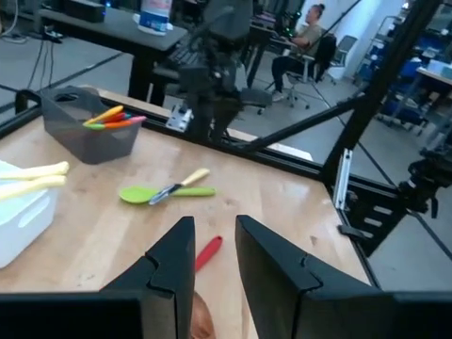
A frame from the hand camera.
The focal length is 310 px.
if the hand moves 20 cm straight ahead, does it still fall short of the green spoon at 137,194
yes
Which direction, left or right, aligns the end effector with the green spoon at 137,194?
left
